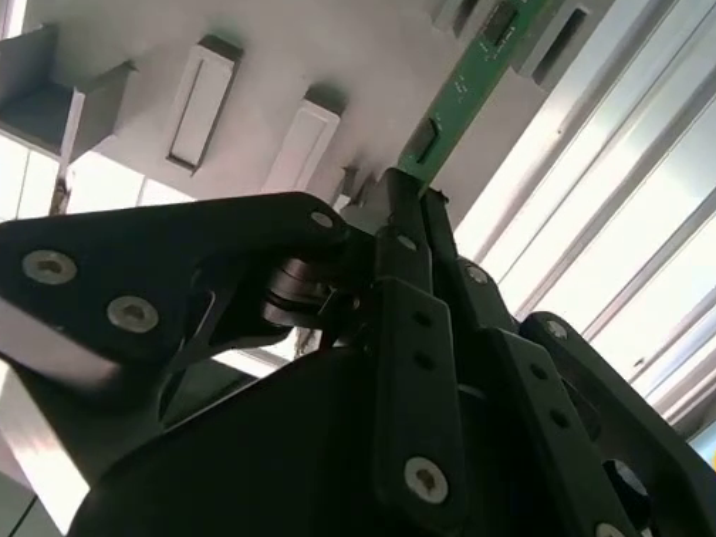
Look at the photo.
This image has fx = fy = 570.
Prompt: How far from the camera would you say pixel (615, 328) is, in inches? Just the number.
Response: 12

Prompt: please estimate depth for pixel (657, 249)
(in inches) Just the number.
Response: 11

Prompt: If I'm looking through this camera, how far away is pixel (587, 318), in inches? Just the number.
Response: 12

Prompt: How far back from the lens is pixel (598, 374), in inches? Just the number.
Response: 4

